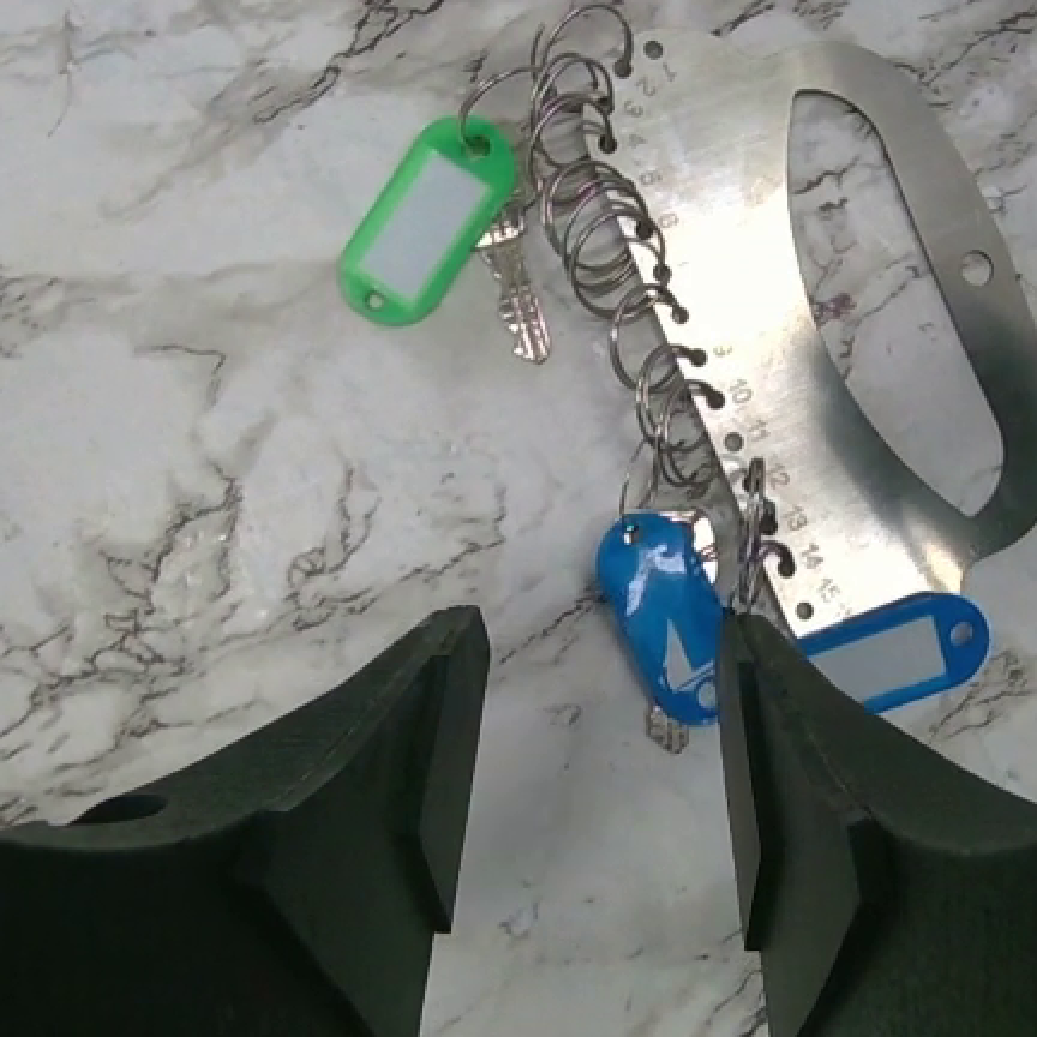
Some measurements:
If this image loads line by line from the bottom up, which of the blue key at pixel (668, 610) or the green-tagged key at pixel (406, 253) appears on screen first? the blue key
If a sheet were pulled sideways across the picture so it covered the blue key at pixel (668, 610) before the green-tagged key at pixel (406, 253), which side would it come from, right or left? right
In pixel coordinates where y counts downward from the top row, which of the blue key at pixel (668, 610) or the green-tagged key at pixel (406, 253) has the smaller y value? the green-tagged key
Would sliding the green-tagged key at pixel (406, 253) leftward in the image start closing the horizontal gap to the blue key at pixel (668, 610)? no
